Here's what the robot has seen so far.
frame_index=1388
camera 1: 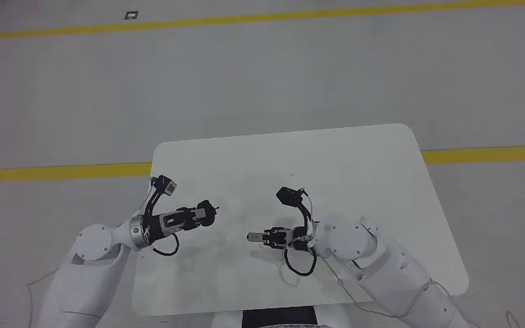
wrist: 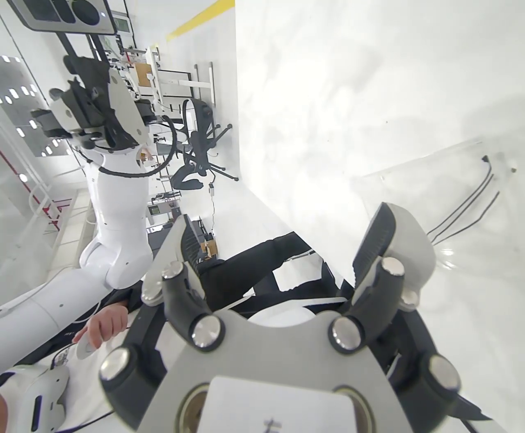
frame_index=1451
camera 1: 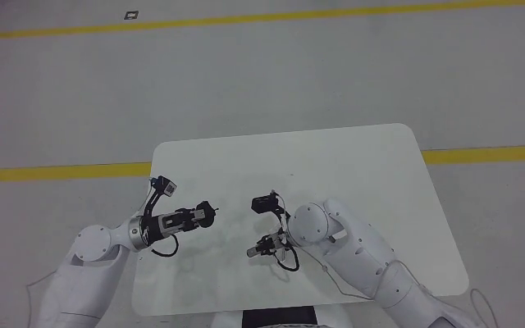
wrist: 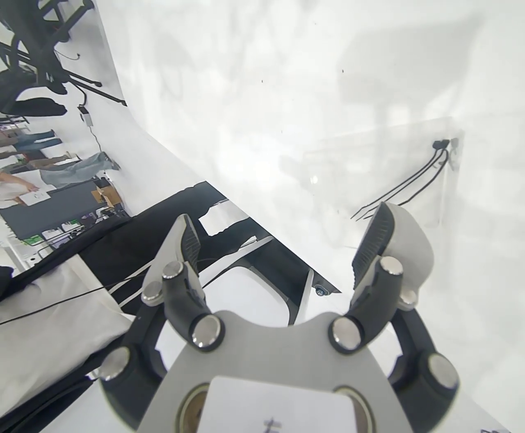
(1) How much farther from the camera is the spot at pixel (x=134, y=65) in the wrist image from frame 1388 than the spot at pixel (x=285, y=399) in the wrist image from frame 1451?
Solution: 2.137 m
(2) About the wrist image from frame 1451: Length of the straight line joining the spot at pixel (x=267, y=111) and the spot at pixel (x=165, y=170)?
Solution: about 2.229 m
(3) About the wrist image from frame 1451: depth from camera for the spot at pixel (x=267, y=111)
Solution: about 0.186 m
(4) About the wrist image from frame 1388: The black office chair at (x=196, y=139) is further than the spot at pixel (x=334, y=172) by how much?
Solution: about 1.987 m
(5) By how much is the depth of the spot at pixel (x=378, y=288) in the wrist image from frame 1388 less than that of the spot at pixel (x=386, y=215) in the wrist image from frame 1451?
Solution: 0.023 m
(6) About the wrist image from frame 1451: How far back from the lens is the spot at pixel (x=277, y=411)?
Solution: about 0.044 m
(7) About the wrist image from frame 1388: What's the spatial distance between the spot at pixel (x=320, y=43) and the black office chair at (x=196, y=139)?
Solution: about 2.347 m
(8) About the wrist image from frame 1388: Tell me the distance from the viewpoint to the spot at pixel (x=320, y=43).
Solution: about 0.223 m
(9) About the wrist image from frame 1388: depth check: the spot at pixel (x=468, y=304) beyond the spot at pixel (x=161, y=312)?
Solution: yes
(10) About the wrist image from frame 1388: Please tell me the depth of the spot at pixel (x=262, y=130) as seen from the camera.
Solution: about 0.376 m
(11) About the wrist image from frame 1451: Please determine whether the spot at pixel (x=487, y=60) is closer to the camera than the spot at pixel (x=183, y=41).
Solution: yes
